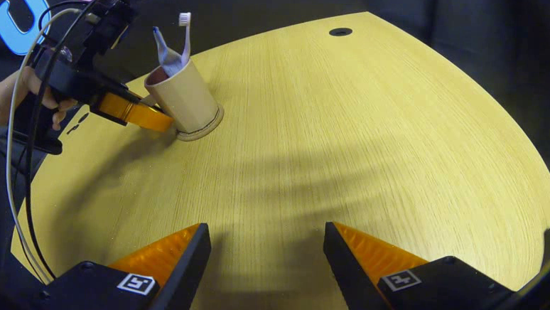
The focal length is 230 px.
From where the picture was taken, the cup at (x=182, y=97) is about 28.1 centimetres away.
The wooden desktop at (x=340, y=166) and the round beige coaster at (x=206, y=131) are 20.0 centimetres apart.
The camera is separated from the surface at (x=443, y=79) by 25.8 centimetres.
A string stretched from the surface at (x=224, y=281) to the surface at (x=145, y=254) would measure 10.8 centimetres.
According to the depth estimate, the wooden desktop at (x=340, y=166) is 23.1 centimetres from the camera.
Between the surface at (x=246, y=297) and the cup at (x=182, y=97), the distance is 27.8 centimetres.
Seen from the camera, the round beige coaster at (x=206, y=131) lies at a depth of 32.3 centimetres.
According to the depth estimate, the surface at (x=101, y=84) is 18.9 centimetres from the camera.
